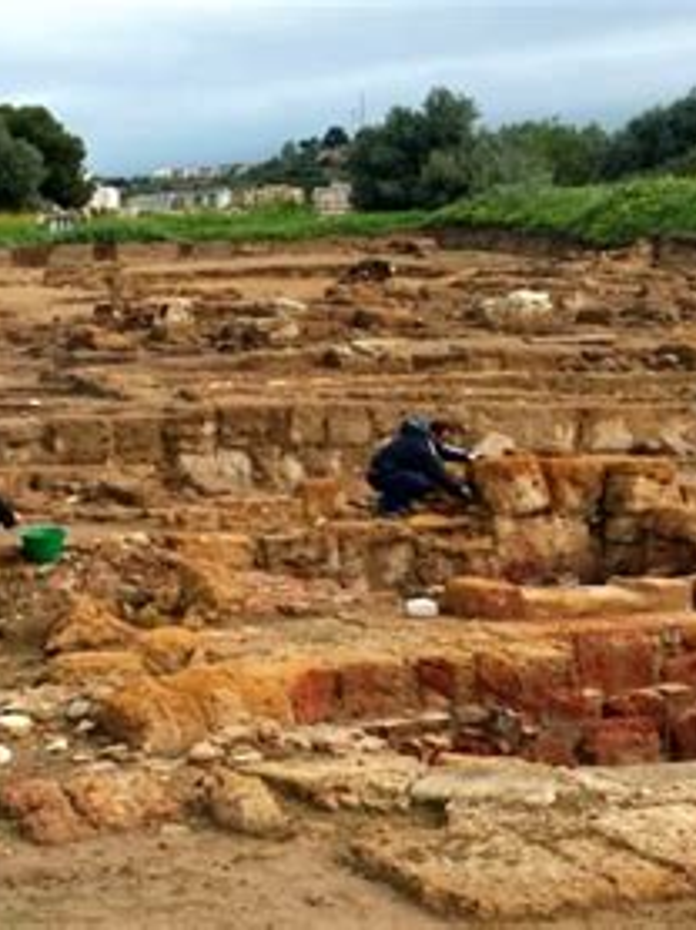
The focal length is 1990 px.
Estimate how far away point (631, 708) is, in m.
8.820
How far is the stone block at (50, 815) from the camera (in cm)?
640.6
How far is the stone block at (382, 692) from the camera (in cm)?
864.8
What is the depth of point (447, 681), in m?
8.812
